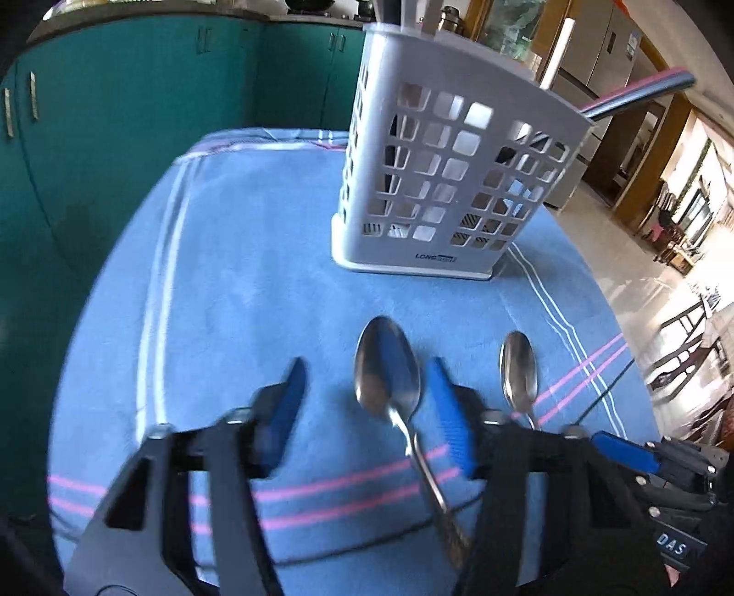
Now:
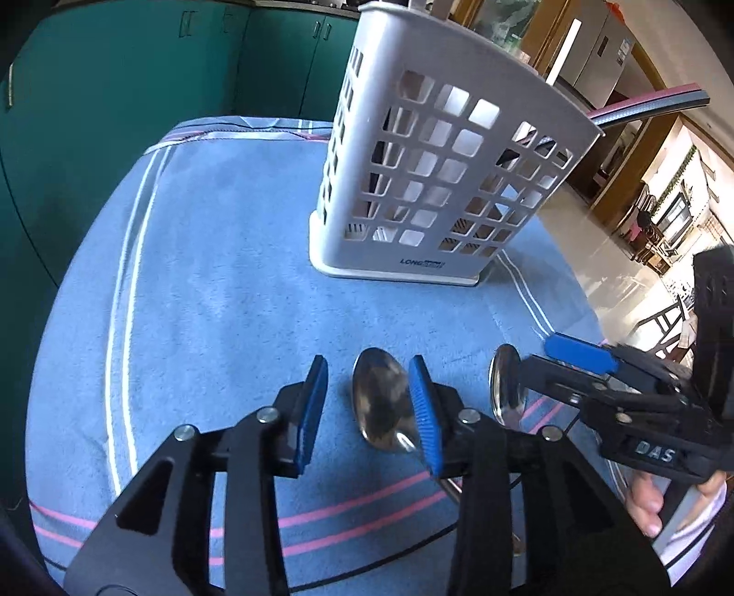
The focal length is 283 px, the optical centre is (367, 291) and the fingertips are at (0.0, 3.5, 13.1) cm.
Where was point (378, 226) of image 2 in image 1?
[393, 223]
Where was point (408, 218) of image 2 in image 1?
[419, 215]
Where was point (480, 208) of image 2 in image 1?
[486, 203]
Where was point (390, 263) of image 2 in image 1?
[406, 258]
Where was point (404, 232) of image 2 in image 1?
[417, 228]
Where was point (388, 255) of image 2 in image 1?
[403, 250]
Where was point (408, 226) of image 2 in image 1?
[420, 222]
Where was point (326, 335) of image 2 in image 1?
[347, 324]
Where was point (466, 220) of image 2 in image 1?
[473, 215]
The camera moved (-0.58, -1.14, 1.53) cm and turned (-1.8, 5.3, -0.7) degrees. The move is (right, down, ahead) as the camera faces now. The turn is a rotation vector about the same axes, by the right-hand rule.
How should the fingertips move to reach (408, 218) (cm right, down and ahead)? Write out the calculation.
Same point in image 1: (419, 215)
Lens distortion: small
Corrected for the turn = (419, 215) rotated by (1.8, -5.3, 0.7) degrees = (394, 207)
Parallax in x = 394 - 408 = -14 px
Pixels from centre = 394 - 367 = 27 px
Depth = (focal length * move right - pixels from centre * move ahead) / parallax = (283 * (-0.58) - 27 * 1.53) / (-14) = (-164.14 - 41.31) / (-14) = -205.45 / (-14) = 14.7 cm
Right of the camera: about 2.2 cm
Down from the camera: about -3.9 cm
From the fingertips = (right, down, depth) - fingertips = (2.2, -3.9, 14.7) - (0.0, 3.5, 13.1) = (2.2, -7.4, 1.6) cm
Is that point where the fingertips would close? no
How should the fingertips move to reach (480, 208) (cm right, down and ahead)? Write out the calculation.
Same point in image 1: (486, 203)
Lens distortion: too large to triangulate
Estimated depth: about 15.3 cm
Right of the camera: about 6.8 cm
Down from the camera: about -4.9 cm
From the fingertips = (right, down, depth) - fingertips = (6.8, -4.9, 15.3) - (0.0, 3.5, 13.1) = (6.8, -8.4, 2.2) cm
Is that point where the fingertips would close? no
